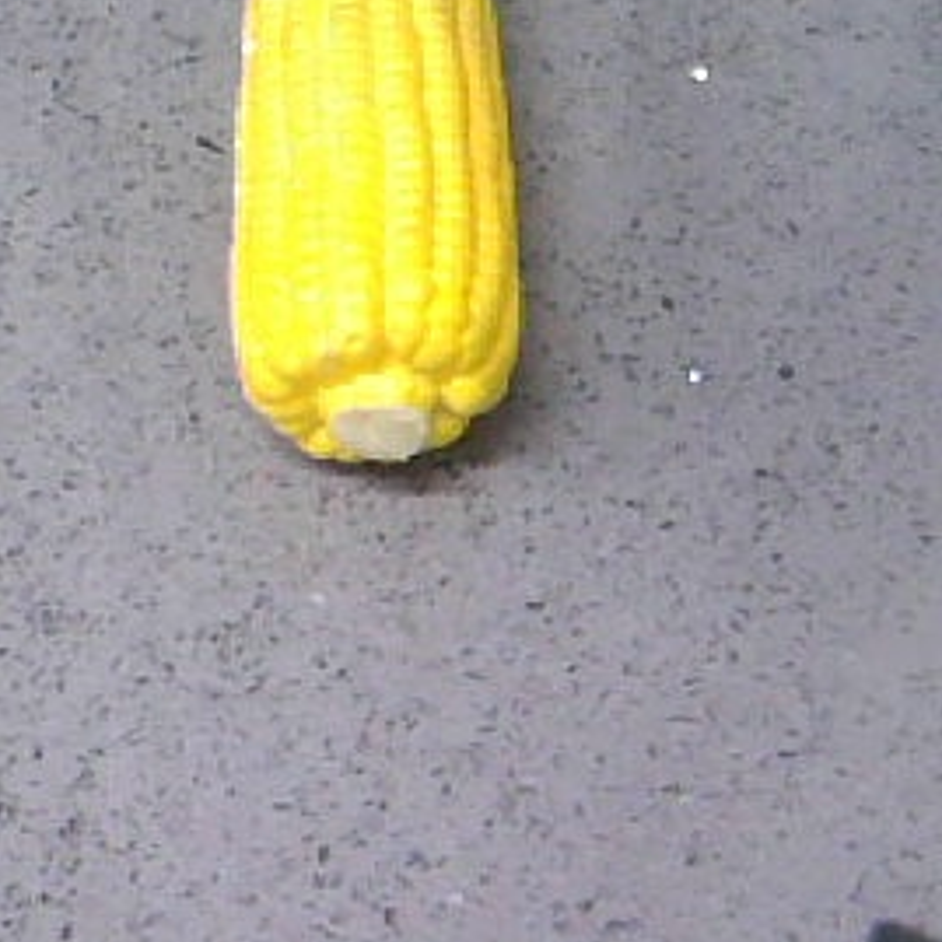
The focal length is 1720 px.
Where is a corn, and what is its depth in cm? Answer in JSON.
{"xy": [372, 271], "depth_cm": 29.1}
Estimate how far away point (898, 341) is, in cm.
33.9
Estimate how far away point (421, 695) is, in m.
0.299
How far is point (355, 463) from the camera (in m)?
0.323
